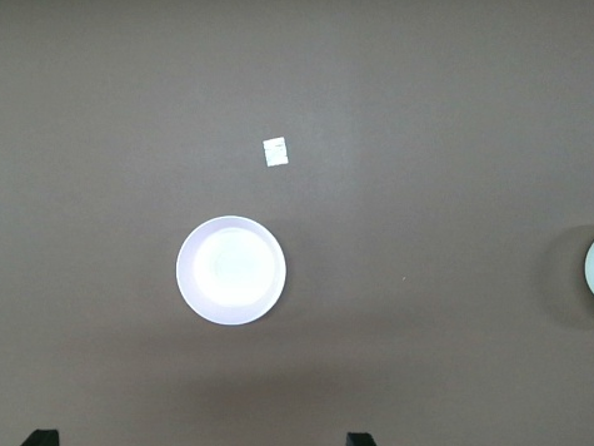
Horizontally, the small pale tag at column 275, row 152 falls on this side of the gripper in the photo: right
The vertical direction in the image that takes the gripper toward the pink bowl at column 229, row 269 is up.
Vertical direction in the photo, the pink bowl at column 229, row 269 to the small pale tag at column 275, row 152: up.
